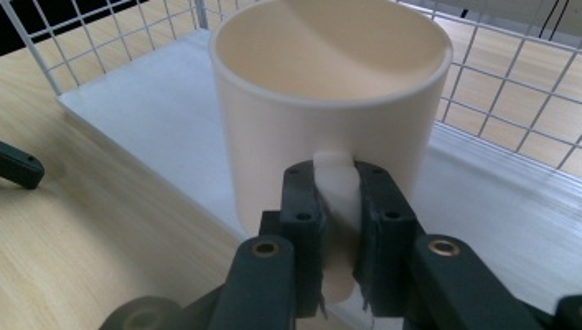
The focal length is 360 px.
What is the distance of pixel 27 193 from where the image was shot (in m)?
0.239

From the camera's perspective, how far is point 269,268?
6.4 centimetres

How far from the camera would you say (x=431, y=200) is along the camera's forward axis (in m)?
0.205

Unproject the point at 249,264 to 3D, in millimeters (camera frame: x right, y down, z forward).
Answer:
(-7, 18, 65)

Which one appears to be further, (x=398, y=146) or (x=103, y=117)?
(x=103, y=117)

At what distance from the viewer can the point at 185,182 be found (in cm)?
22.2

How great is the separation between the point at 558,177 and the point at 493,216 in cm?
5.8

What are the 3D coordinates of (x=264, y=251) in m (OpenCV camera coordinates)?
(-0.005, 0.017, 0.071)

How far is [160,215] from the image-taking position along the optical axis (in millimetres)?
223

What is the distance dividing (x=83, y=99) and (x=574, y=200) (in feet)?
1.143

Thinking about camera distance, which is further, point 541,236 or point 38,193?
point 38,193

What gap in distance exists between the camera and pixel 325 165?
0.096 meters

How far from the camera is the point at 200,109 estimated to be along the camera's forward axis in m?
0.276

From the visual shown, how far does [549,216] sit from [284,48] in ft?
0.564

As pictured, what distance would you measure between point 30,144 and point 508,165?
33.9 centimetres

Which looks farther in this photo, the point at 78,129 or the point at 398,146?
the point at 78,129

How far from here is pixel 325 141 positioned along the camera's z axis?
0.333 ft
